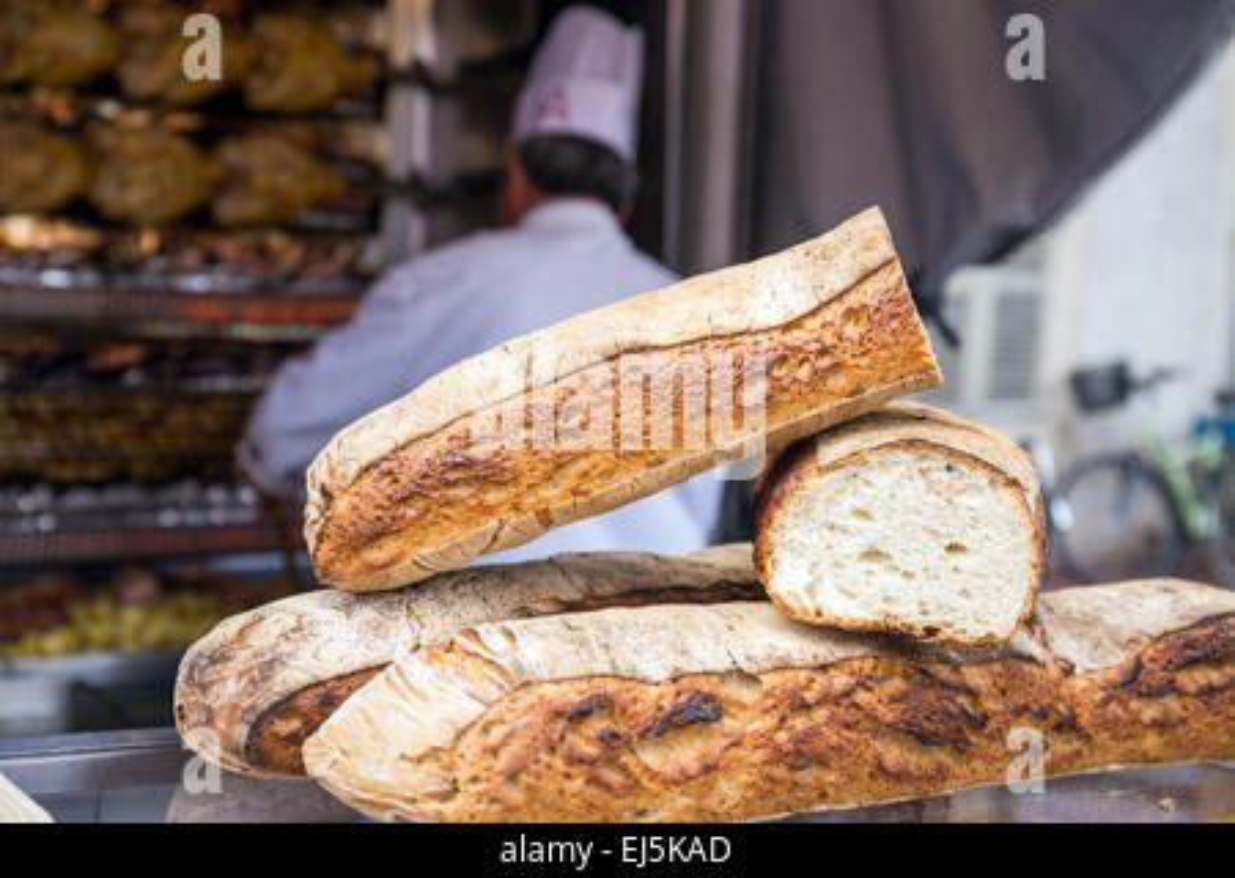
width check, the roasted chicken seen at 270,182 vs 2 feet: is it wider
No.
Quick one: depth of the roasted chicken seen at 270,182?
10.1 feet.
